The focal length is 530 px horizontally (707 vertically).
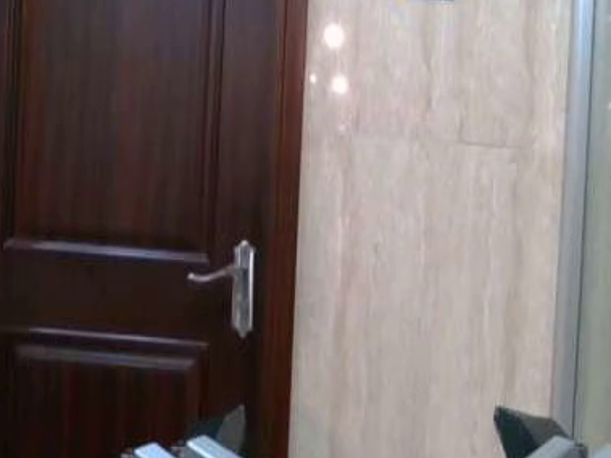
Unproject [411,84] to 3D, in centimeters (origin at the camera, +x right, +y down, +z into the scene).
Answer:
(21.1, -21.4, 101.7)

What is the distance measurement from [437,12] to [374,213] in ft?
1.058

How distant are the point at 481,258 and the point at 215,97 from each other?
2.003 feet

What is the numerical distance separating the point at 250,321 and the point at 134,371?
263 millimetres

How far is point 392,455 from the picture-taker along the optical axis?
3.282 ft

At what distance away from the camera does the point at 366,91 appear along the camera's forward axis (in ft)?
3.351

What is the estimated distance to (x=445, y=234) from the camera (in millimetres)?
1006

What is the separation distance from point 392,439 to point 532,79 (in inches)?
23.57

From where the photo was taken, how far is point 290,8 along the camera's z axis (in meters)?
1.016

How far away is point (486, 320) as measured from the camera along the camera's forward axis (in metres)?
0.997

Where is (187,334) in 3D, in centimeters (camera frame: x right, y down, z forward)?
(-24.9, 16.8, 113.2)

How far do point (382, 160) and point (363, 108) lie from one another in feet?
0.278

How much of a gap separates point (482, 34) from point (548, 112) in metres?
0.174

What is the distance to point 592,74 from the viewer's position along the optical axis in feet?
3.184

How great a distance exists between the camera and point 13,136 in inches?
45.71

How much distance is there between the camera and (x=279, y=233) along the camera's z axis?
100.6cm

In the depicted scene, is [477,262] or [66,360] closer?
[477,262]

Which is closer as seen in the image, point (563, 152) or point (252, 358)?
point (563, 152)

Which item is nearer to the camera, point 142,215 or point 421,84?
point 421,84

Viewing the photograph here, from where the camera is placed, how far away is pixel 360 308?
3.320 ft

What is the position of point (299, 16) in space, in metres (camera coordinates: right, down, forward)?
(-0.010, -0.307, 1.012)
